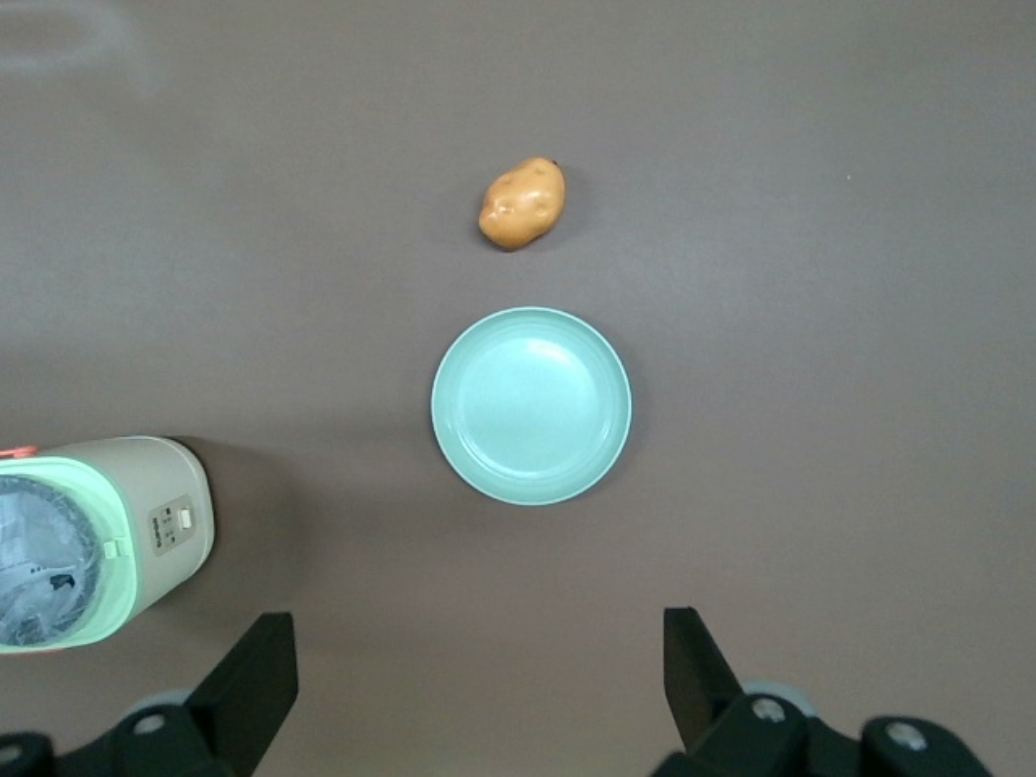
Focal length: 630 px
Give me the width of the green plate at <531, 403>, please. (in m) 0.199 m
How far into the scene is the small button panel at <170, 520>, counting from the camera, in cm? 57.1 cm
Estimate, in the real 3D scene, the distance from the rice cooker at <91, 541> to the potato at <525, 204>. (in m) 0.462 m
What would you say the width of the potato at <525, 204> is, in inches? 3.6 in
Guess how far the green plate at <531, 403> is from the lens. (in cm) 63.3 cm
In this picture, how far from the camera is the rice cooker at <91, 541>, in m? 0.496 m
